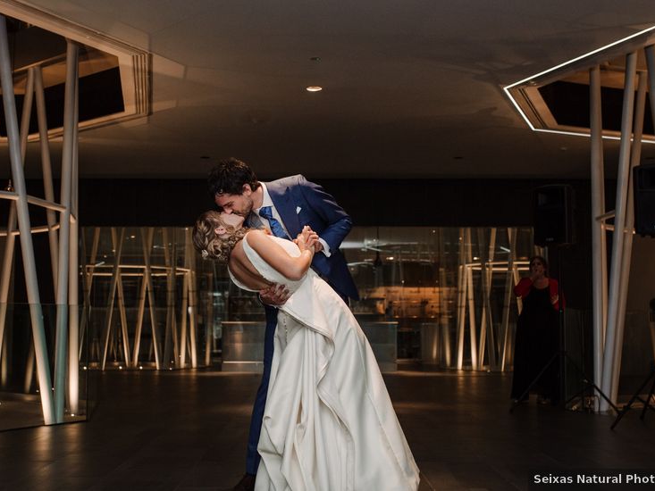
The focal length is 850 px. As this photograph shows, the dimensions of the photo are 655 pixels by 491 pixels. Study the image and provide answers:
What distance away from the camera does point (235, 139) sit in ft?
34.0

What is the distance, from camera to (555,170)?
41.9 ft

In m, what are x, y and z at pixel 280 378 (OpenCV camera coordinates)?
(-0.19, 0.54, 3.49)

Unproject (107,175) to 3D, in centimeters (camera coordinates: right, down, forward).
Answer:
(-338, -108, 1305)

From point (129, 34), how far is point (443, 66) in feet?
8.80

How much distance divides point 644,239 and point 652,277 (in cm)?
65

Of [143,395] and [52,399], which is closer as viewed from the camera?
[52,399]

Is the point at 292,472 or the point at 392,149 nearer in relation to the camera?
the point at 292,472

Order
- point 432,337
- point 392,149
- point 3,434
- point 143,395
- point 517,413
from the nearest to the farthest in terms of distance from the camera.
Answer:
point 3,434
point 517,413
point 143,395
point 392,149
point 432,337

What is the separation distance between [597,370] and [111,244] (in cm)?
850

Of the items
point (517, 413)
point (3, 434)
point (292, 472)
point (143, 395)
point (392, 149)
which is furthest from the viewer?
point (392, 149)

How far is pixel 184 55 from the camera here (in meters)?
7.03

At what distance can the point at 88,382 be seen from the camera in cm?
674

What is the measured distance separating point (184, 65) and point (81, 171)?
5912 millimetres

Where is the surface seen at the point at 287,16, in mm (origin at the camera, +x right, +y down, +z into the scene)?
(-286, -1630, 6073)

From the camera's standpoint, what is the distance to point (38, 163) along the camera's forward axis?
12.0 meters

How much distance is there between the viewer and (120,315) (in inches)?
537

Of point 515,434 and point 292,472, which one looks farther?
point 515,434

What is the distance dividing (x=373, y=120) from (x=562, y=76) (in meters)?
2.34

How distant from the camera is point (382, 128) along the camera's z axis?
32.2 feet

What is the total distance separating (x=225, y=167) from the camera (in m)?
3.49

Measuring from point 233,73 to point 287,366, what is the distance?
463cm

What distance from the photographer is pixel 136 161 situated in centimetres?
1185
